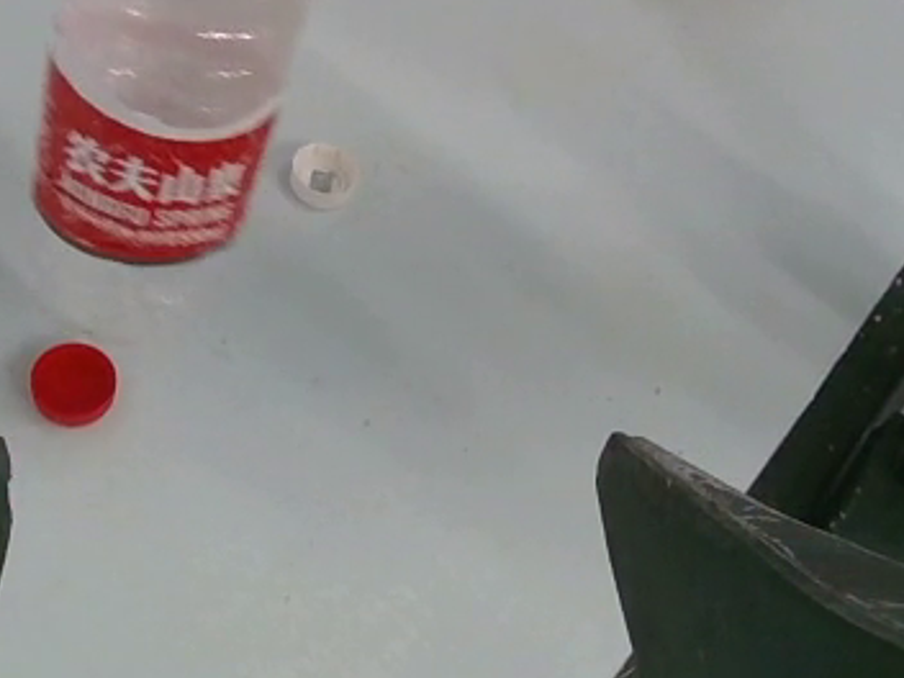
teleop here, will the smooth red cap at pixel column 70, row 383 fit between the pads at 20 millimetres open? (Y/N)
N
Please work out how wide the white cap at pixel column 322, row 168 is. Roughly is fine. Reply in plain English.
Probably around 32 millimetres.
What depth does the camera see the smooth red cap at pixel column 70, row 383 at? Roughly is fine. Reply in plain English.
385 millimetres from the camera.
